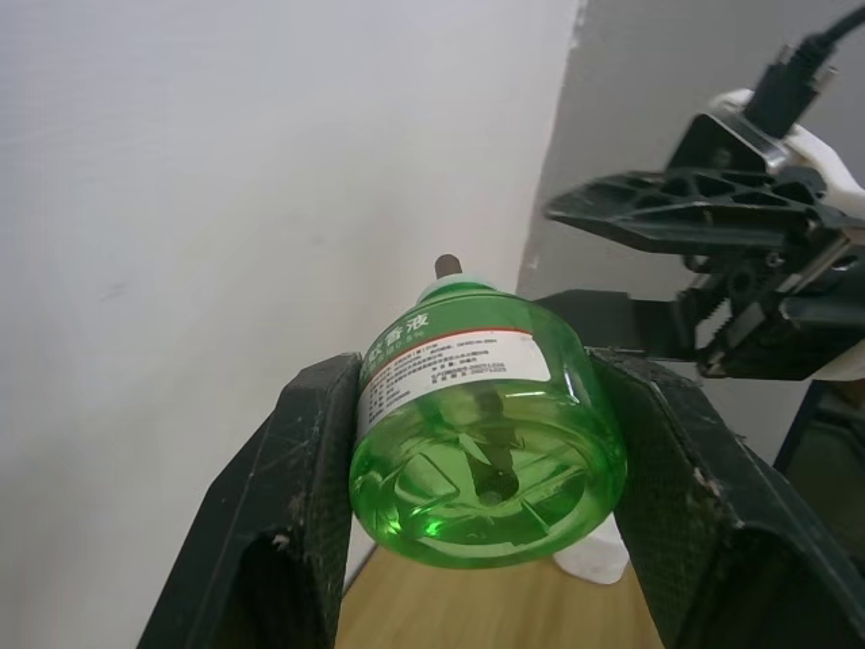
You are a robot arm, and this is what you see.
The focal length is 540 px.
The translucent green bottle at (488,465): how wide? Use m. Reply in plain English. Measured across, the translucent green bottle at (488,465) comes to 0.038 m.
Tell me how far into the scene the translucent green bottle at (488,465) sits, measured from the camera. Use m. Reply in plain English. The translucent green bottle at (488,465) is at a depth of 0.077 m.
